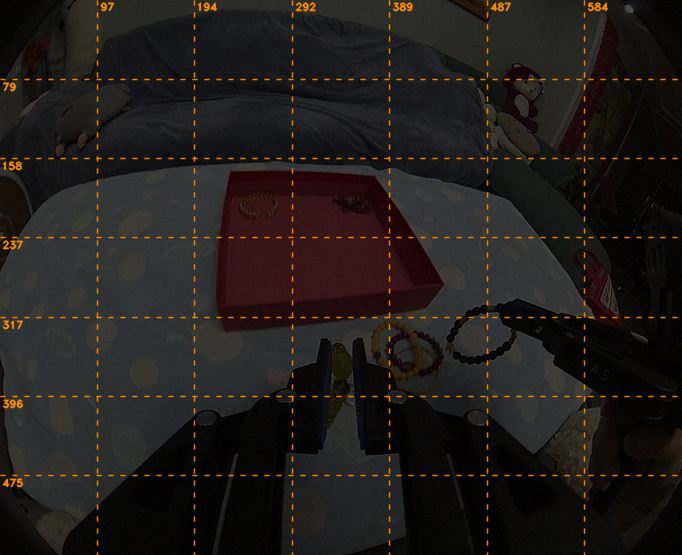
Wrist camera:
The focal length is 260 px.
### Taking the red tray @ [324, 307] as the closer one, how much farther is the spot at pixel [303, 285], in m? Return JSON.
{"result_m": 0.055}

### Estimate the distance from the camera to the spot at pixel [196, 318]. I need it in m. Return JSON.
{"result_m": 0.245}

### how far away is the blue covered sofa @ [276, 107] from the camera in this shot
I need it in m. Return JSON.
{"result_m": 0.833}

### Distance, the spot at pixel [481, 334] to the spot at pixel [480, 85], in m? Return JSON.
{"result_m": 1.999}

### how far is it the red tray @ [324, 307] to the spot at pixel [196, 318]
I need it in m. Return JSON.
{"result_m": 0.138}

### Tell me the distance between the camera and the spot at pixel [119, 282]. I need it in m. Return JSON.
{"result_m": 0.240}

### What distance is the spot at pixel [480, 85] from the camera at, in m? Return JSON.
{"result_m": 1.349}

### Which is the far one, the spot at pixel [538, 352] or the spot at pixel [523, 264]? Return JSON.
{"result": "spot at pixel [523, 264]"}

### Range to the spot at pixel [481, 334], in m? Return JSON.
{"result_m": 0.313}

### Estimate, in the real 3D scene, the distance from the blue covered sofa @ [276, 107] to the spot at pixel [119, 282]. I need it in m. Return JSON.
{"result_m": 0.886}

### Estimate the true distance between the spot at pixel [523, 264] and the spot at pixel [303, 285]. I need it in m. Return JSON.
{"result_m": 0.451}

